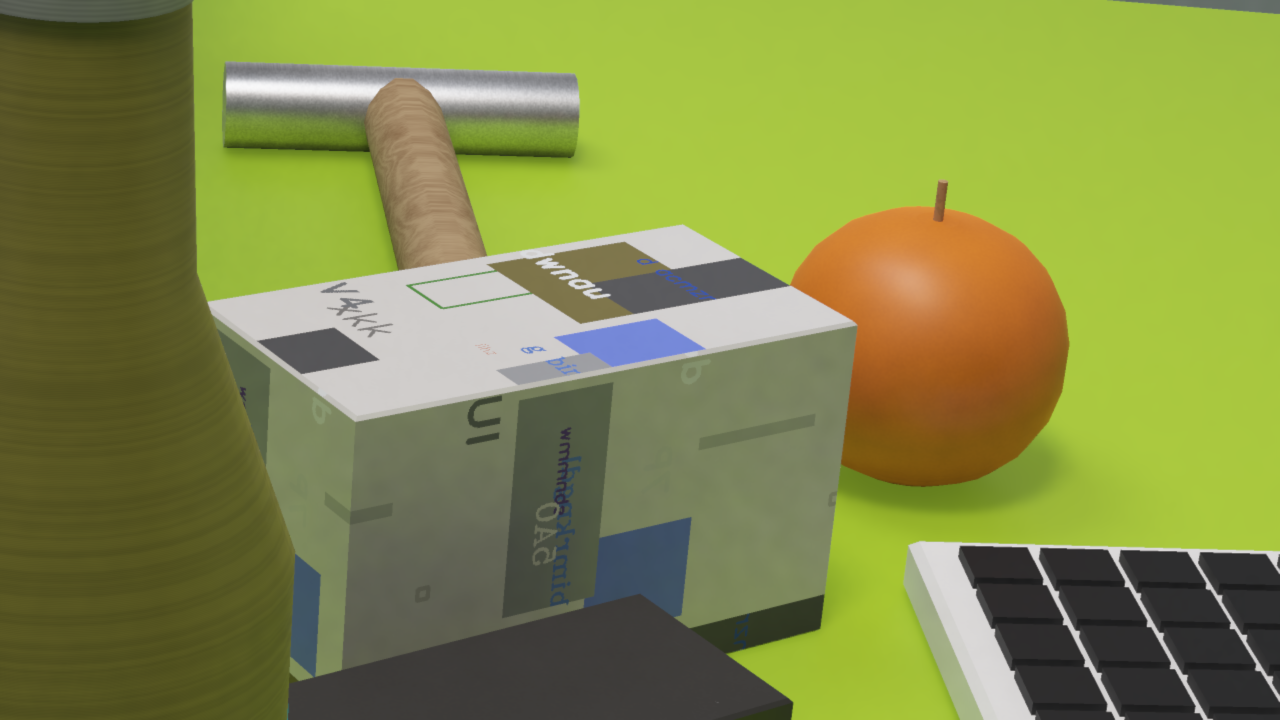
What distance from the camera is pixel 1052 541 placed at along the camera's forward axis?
0.753m

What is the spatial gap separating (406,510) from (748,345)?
8.6cm

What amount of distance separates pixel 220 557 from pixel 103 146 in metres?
0.054

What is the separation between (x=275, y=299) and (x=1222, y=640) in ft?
0.716

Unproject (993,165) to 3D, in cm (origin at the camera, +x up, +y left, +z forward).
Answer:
(6.4, -11.6, 101.5)

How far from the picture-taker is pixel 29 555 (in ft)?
1.223

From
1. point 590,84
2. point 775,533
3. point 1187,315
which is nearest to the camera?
point 775,533

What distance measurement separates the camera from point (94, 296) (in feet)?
1.219

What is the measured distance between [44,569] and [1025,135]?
0.712m

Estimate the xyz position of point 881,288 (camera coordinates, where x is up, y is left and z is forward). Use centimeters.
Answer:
(1.7, -5.8, 74.2)

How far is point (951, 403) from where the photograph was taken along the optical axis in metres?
0.739

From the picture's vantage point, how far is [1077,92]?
1099mm

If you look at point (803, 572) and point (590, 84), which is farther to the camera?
point (590, 84)

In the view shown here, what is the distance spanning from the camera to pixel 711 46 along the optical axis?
3.649 ft

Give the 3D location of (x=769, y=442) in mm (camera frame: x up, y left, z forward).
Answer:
(-18, -28, 667)

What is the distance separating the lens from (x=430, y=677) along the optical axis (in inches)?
23.46

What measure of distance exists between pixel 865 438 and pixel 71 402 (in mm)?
396

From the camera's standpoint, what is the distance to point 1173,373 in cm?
86.1

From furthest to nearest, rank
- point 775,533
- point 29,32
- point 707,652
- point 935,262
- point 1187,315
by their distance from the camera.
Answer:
point 1187,315
point 935,262
point 775,533
point 707,652
point 29,32

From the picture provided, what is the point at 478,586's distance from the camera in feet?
2.080

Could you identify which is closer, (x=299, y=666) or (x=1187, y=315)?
(x=299, y=666)
